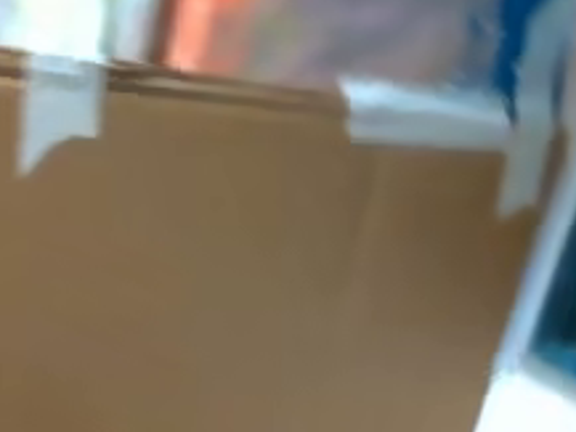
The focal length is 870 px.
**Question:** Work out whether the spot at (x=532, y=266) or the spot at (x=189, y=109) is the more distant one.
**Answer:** The spot at (x=532, y=266).

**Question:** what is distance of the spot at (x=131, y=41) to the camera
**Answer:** Approx. 52.7 cm.

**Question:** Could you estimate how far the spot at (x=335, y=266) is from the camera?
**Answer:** Approx. 69.6 cm.

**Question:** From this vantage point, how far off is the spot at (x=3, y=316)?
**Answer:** Approx. 53.6 cm.

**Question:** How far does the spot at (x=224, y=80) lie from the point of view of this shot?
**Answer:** Approx. 57.4 cm.

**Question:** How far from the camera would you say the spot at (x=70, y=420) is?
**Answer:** Approx. 59.6 cm.

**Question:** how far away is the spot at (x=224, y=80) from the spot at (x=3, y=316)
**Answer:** Approx. 21.1 cm.

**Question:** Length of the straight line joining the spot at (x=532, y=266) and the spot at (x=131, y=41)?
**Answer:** Approx. 48.0 cm.

